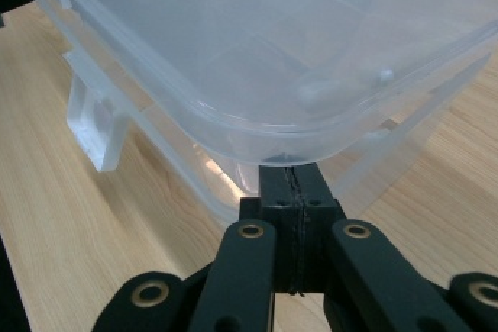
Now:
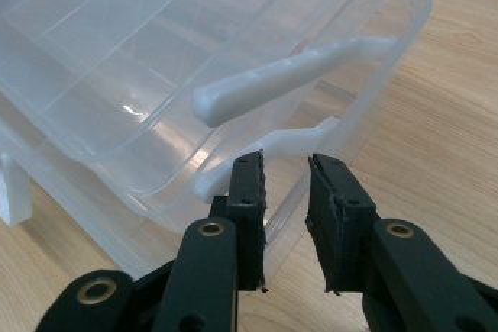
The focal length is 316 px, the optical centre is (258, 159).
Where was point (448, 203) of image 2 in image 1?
[477, 237]
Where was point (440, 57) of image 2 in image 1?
[494, 109]
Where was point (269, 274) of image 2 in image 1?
hidden
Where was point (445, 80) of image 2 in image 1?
[494, 130]
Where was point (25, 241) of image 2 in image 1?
[99, 185]
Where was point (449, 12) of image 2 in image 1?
out of view
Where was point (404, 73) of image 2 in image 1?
[456, 116]
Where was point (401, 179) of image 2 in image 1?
[436, 206]
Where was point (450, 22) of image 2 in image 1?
out of view
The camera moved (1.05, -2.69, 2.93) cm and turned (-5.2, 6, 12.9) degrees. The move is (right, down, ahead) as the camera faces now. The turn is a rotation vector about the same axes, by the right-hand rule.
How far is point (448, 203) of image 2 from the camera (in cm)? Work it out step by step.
Same point in image 1: (477, 237)
Lens distortion: small
Without the rotation = (477, 237) rotated by (5.2, -6, -12.9) degrees = (437, 160)
Shift in y = 160 - 203 = -43 px
Pixels from centre = 160 - 159 = 1 px
Depth = (focal length × move down - pixels from centre × move ahead) / shift = (316 × (-2.69) - 1 × 2.93) / (-43) = (-850.04 - 2.93) / (-43) = -852.97 / (-43) = 19.8 cm
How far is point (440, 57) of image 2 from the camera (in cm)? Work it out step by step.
Same point in image 1: (494, 109)
Lens distortion: small
Without the rotation = (494, 109) rotated by (5.2, -6, -12.9) degrees = (432, 38)
Shift in y = 38 - 57 = -19 px
Pixels from centre = 38 - 159 = -121 px
Depth = (focal length × move down - pixels from centre × move ahead) / shift = (316 × (-2.69) - (-121) × 2.93) / (-19) = (-850.04 - (-354.53)) / (-19) = -495.51 / (-19) = 26.1 cm
